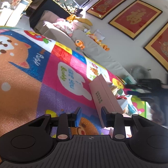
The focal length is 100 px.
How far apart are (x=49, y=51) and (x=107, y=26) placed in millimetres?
1819

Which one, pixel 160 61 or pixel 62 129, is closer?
pixel 62 129

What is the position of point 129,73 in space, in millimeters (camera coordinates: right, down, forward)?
(608, -141, 1203)

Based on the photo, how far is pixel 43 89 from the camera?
17.6 centimetres

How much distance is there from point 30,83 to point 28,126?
0.370 ft

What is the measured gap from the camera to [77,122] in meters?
0.098

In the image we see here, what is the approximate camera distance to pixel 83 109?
9.05 inches

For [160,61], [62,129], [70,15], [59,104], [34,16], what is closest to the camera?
[62,129]

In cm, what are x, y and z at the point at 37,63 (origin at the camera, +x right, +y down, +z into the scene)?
(-11.8, -5.1, 21.9)

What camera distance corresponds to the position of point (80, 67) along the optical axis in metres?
0.447

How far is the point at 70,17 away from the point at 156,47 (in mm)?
1942

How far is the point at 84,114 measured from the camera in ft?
0.715

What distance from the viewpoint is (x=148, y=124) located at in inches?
2.68

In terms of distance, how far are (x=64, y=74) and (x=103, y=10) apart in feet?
7.630

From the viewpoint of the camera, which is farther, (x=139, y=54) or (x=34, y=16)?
(x=34, y=16)

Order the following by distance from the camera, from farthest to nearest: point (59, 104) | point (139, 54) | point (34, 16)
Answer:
point (34, 16) > point (139, 54) > point (59, 104)

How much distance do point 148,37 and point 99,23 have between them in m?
1.090

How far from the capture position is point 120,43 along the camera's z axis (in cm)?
150.9

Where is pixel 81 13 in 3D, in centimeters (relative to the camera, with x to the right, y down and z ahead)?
(-11.4, -191.0, 212.0)

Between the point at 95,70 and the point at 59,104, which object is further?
the point at 95,70

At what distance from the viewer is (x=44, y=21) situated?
1.473 metres

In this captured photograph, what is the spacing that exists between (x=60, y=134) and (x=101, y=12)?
2470 mm

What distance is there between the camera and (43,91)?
0.568 feet
